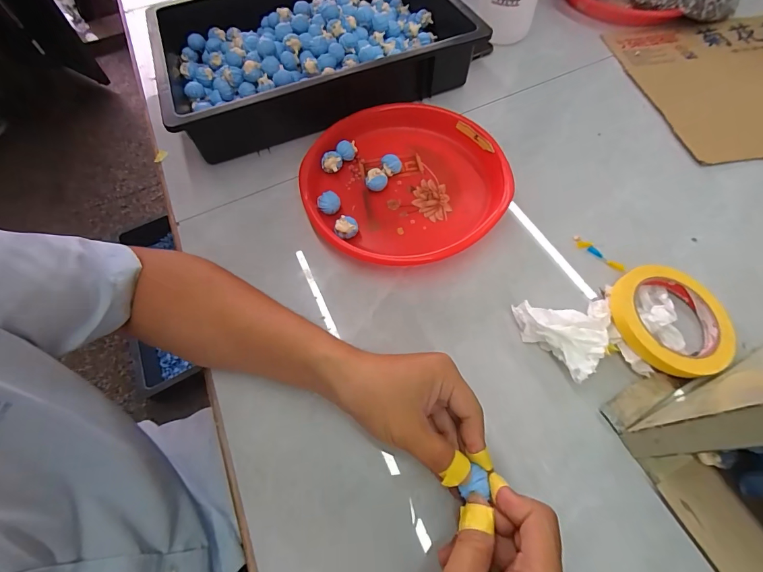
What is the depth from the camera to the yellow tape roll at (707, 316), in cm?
37.7
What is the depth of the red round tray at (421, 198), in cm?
49.0
